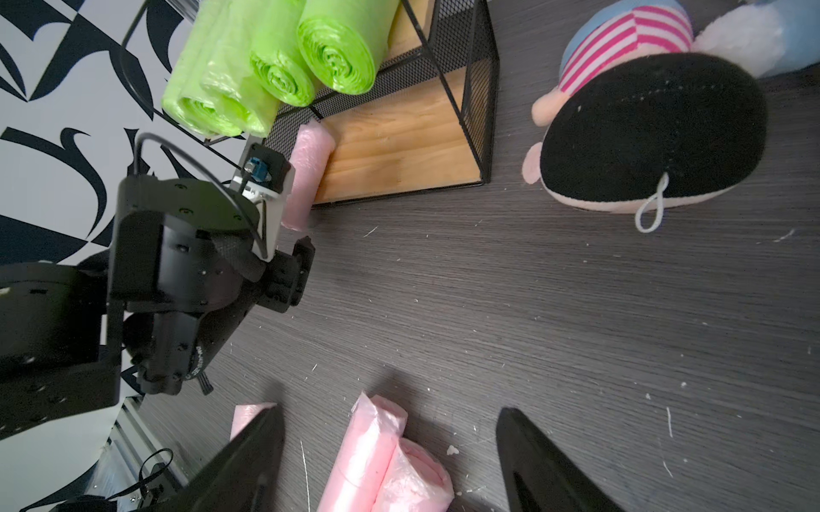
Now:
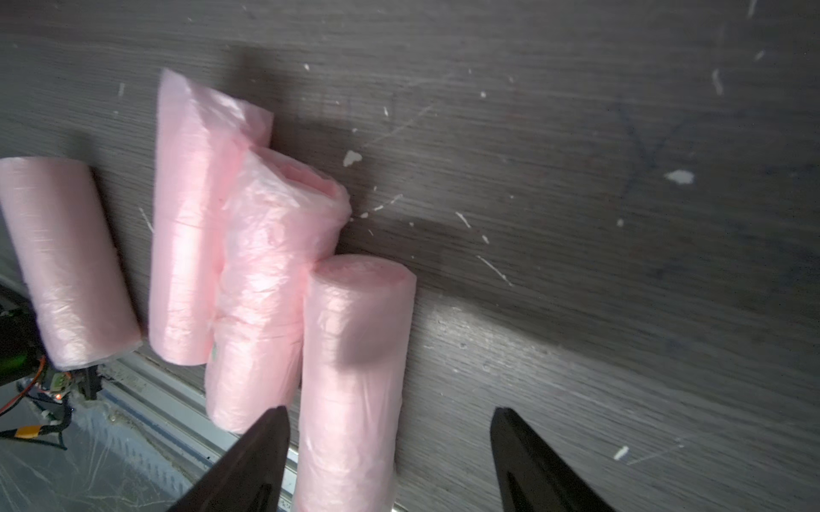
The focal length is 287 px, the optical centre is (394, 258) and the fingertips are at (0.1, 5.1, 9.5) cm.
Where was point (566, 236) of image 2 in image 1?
out of view
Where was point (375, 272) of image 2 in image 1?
out of view
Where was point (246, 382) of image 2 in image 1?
out of view
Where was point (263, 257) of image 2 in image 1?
out of view
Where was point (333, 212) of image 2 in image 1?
[446, 500]
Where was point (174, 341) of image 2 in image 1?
out of view
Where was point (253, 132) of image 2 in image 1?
[400, 431]
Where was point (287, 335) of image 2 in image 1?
out of view
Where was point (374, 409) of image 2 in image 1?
out of view
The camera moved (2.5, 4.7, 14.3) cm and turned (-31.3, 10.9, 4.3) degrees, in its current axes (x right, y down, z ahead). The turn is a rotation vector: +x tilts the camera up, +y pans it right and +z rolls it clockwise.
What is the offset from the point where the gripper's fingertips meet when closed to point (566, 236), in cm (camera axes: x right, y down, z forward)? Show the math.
In image 1: out of view, so can't triangulate
Estimated depth ≈ 11.8 cm
Right of the camera = (x - centre x) · depth / focal length = (566 - 394) · 11.8 / 287 = 7.1 cm
Down from the camera = (y - centre y) · depth / focal length = (236 - 258) · 11.8 / 287 = -0.9 cm
From the fingertips = (right, down, depth) - fingertips = (7.1, -0.9, 11.8) - (0.1, 5.1, 9.5) = (7.0, -6.0, 2.3) cm
Would the fingertips close on that exact spot? no
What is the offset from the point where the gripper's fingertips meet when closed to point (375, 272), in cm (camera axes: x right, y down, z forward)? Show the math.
In image 1: out of view, so can't triangulate
Estimated depth ≈ 12.3 cm
Right of the camera = (x - centre x) · depth / focal length = (375 - 394) · 12.3 / 287 = -0.8 cm
Down from the camera = (y - centre y) · depth / focal length = (272 - 258) · 12.3 / 287 = 0.6 cm
From the fingertips = (right, down, depth) - fingertips = (-0.8, 0.6, 12.3) - (0.1, 5.1, 9.5) = (-0.9, -4.5, 2.8) cm
Would the fingertips close on that exact spot? no
